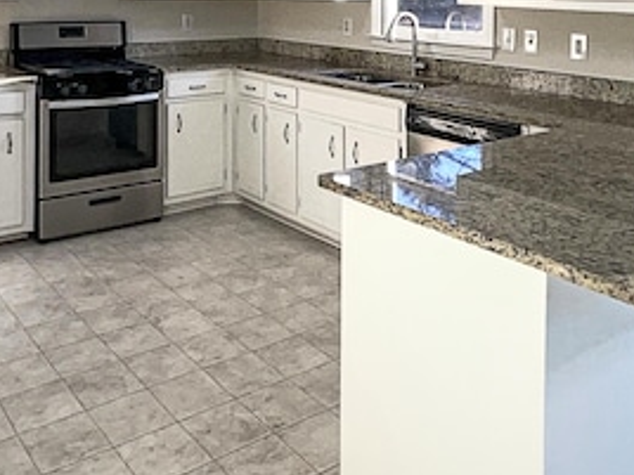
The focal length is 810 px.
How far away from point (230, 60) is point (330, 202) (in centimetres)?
154

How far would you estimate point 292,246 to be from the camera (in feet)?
15.6

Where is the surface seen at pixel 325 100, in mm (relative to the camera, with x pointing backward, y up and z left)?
(-4578, 784, -42)

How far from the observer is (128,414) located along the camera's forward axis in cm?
289

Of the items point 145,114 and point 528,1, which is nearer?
point 528,1

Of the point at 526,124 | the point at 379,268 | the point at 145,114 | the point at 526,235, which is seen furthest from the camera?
the point at 145,114

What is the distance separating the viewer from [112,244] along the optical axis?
4.70 meters

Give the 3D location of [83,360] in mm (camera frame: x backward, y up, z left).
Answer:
(-3272, -488, 941)

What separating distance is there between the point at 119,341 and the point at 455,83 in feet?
7.39

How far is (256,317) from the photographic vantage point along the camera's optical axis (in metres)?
3.74

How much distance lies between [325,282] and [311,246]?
59cm

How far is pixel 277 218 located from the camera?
5.20m

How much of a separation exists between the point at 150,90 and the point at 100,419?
2.56m

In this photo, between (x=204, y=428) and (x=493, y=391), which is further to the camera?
(x=204, y=428)

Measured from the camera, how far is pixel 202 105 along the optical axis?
17.1 feet

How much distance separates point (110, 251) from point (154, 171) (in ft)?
2.29

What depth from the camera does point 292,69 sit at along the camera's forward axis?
5.00m

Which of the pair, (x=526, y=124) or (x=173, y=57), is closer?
(x=526, y=124)

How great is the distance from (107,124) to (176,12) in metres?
1.27

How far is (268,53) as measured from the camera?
19.5 feet

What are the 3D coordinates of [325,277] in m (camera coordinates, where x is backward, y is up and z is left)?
(-4.28, -0.20, -0.03)

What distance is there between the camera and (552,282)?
1.65 meters

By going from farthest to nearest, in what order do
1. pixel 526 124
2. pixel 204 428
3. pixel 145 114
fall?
1. pixel 145 114
2. pixel 526 124
3. pixel 204 428
